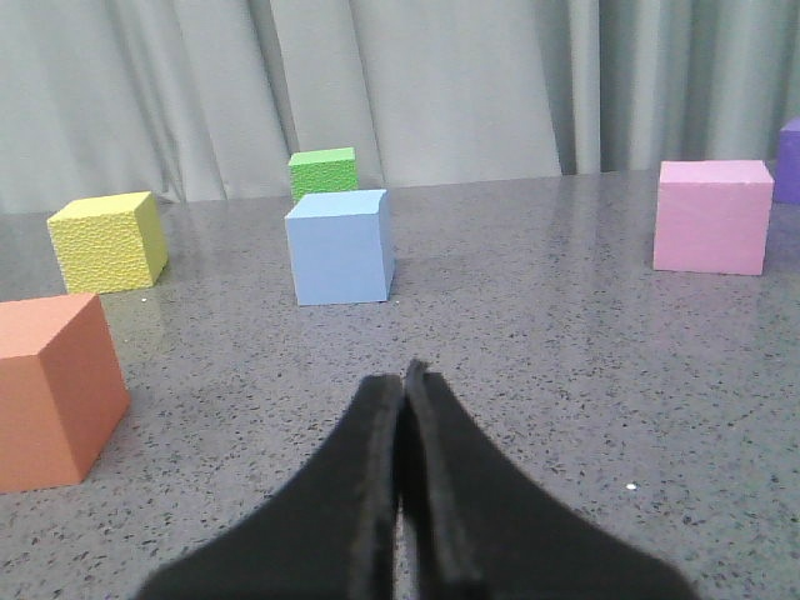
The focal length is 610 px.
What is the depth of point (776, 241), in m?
0.435
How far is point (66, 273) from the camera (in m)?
0.451
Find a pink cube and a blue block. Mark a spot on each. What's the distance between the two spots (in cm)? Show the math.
Pink cube: at (713, 219), depth ≈ 38.2 cm
Blue block: at (338, 230), depth ≈ 38.4 cm
Gap across the image ≈ 23.3 cm
Depth gap = 38.4 − 38.2 = 0.2 cm
Total distance = √(gap across the image² + depth gap²) = √(23.3² + 0.2²) = 23.3 cm
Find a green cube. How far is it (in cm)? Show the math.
Pixel: (320, 169)
Edge pixels: (291, 177), (356, 169)
Apparent span = √((356 − 291)² + (177 − 169)²) = 65 px
Real span ≈ 5.9 cm
Distance from the camera = focal length × real span / apparent span = 610 × 5.9 / 65 = 55.4 cm
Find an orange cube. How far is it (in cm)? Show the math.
Pixel: (65, 399)
Edge pixels: (64, 484), (65, 295)
Apparent span = √((65 − 64)² + (484 − 295)²) = 189 px
Real span ≈ 8.3 cm
Distance from the camera = focal length × real span / apparent span = 610 × 8.3 / 189 = 26.8 cm
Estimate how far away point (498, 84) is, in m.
0.651
